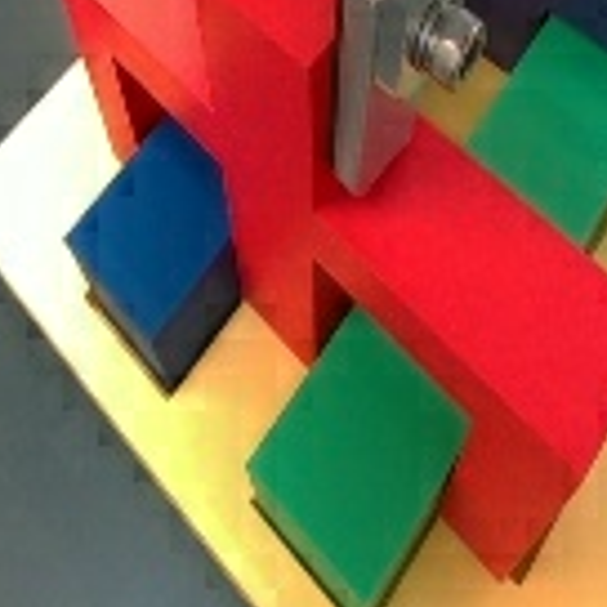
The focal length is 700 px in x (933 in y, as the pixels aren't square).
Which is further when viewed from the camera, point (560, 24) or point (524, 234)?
point (560, 24)

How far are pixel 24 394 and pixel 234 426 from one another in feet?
0.357

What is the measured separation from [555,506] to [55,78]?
0.266 metres

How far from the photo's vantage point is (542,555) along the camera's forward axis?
7.31 inches

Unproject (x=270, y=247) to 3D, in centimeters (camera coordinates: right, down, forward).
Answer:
(-0.9, -1.1, 18.4)

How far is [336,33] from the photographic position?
0.421 ft

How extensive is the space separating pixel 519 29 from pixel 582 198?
0.187ft

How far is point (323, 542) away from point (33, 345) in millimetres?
158

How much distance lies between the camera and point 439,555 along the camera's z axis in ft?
0.613

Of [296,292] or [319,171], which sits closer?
[319,171]

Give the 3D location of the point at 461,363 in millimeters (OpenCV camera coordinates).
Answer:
(29, 8, 131)

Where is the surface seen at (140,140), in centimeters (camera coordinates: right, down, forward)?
(-5.1, -3.8, 21.2)

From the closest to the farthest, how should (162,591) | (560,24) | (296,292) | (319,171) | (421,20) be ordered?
(421,20) → (319,171) → (296,292) → (560,24) → (162,591)

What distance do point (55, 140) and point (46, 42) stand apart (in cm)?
10.6

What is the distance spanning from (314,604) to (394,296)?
7.5 centimetres

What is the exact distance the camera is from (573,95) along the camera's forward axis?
7.81 inches

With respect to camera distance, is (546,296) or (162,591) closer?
(546,296)

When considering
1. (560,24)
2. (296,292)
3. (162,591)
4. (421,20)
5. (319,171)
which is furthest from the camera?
(162,591)

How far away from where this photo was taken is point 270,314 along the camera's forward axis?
0.666 ft

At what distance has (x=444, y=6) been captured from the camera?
12.1 centimetres

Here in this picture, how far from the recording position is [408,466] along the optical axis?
166mm

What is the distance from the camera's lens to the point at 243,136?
0.161 m

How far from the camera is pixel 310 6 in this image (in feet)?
0.431
